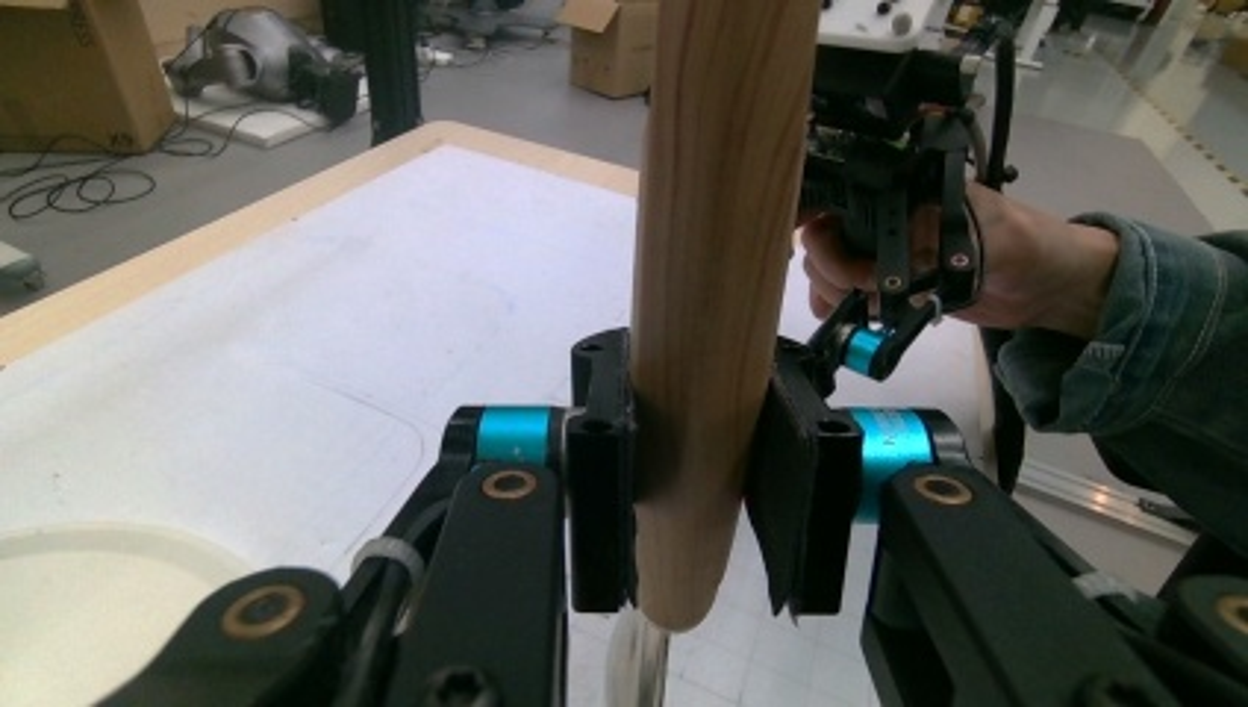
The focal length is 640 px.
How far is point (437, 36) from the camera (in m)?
3.294
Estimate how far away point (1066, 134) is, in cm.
335.4
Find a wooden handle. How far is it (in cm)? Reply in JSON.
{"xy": [734, 66], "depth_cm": 6.8}
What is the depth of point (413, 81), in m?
1.360
